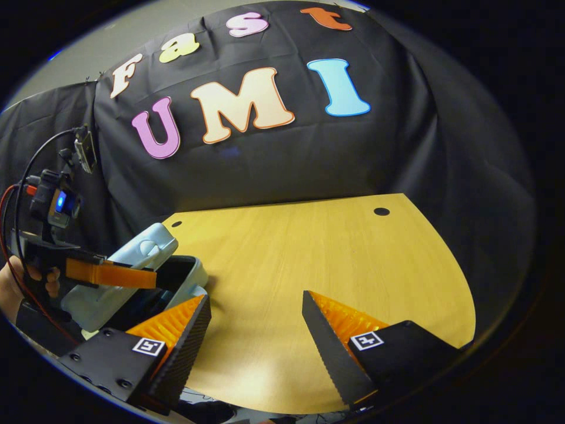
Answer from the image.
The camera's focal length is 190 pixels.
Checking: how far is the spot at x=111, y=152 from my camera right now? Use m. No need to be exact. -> approximately 0.71 meters
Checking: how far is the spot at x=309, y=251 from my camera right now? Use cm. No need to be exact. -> approximately 50 centimeters
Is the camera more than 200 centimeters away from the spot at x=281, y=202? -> no
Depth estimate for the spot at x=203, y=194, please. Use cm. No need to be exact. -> approximately 80 centimeters
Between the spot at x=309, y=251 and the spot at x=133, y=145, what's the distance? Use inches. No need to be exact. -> approximately 39 inches
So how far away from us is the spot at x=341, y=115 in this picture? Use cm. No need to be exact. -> approximately 61 centimeters
